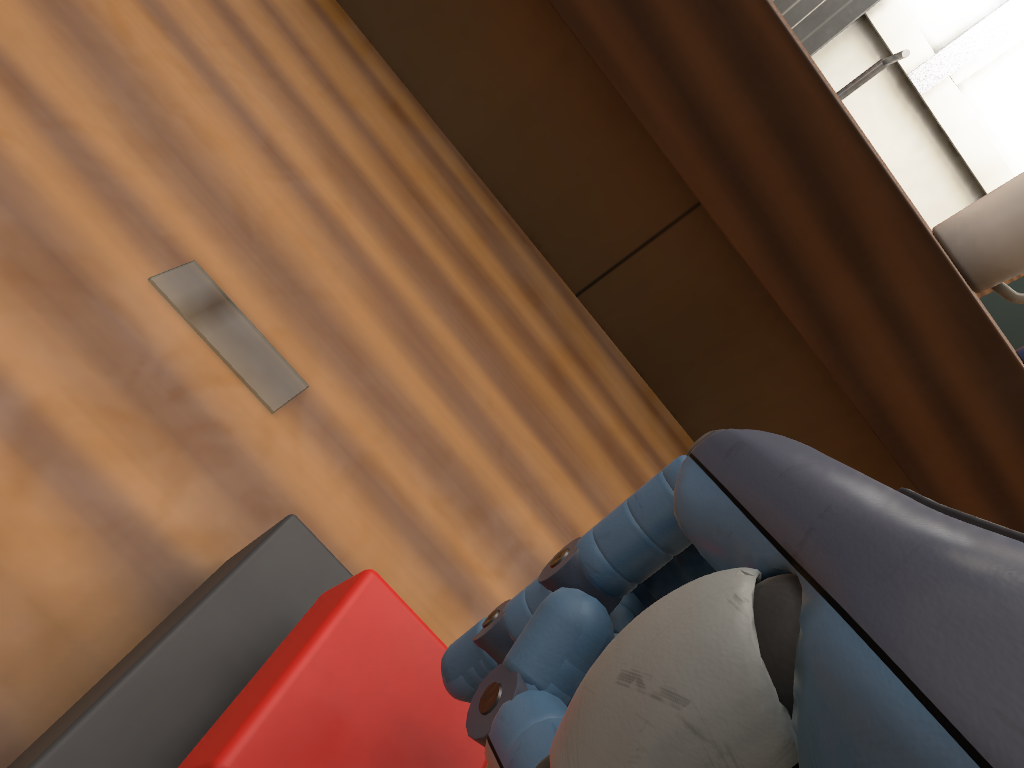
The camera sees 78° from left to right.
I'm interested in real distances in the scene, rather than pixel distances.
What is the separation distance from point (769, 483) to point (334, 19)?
51.4cm

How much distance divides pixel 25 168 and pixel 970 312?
56.2cm

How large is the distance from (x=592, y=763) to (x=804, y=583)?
0.033 meters

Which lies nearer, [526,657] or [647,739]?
[647,739]

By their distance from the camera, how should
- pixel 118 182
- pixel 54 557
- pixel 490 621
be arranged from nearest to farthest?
pixel 490 621
pixel 54 557
pixel 118 182

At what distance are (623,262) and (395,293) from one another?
0.306m

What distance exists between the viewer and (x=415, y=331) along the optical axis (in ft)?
1.208

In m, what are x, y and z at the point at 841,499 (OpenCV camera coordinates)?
(0.042, 0.015, 0.080)

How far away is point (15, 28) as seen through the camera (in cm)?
27.9

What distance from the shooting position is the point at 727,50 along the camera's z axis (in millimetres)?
435

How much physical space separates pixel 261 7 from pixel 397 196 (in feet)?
0.502

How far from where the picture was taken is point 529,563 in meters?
0.341

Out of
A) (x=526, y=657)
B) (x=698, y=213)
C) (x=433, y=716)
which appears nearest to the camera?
(x=526, y=657)

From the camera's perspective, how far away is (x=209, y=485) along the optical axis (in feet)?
0.788

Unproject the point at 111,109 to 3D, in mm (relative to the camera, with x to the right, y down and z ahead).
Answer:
(-186, -127, 294)

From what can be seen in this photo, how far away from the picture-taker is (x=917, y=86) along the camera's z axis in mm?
3051

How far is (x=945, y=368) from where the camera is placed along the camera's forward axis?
0.478 metres

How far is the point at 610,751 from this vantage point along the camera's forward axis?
2.96 inches

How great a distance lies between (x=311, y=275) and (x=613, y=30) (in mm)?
293

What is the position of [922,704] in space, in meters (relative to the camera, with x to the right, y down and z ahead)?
(0.035, 0.027, 0.054)

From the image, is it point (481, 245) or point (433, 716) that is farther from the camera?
point (481, 245)

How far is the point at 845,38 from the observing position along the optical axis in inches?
122.92

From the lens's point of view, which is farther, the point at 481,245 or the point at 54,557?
the point at 481,245
